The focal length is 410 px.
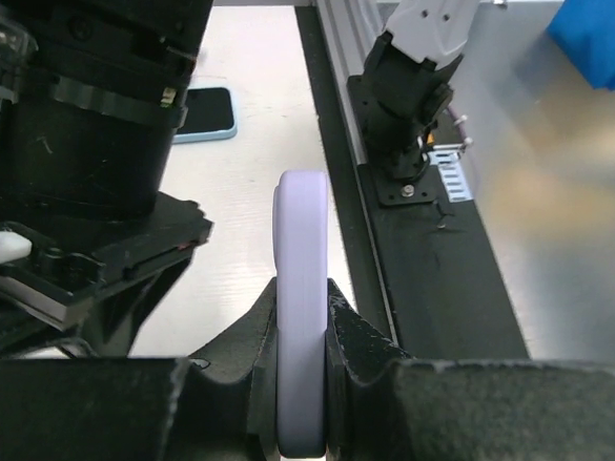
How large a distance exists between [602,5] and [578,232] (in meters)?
0.324

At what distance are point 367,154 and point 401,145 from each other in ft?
0.134

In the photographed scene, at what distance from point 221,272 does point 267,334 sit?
0.335 meters

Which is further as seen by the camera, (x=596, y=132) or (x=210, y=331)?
(x=596, y=132)

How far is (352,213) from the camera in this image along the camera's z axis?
1.549 ft

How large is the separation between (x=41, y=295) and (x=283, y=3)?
26.13 inches

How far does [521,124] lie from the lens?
562mm

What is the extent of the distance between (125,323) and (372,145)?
0.376 m

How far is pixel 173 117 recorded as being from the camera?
13.0 centimetres

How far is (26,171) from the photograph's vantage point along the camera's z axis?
0.114m

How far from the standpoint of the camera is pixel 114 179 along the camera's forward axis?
12.4cm

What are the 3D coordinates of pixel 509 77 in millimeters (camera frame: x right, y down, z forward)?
(294, -224, 601)

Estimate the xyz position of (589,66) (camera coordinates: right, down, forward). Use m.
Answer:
(0.417, -0.243, 0.609)

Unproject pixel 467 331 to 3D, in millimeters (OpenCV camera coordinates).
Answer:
(163, 103, 417)

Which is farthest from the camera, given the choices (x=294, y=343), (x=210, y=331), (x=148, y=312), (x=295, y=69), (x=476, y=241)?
(x=295, y=69)

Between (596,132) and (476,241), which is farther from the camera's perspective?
(596,132)

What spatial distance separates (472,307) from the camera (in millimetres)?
429

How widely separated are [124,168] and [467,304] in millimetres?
391

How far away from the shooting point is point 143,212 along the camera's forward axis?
14.2 centimetres

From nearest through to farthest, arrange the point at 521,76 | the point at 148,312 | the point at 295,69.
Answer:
the point at 148,312 < the point at 295,69 < the point at 521,76

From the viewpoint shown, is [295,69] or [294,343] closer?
[294,343]

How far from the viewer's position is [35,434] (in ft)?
0.100

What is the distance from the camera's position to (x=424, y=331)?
1.356ft
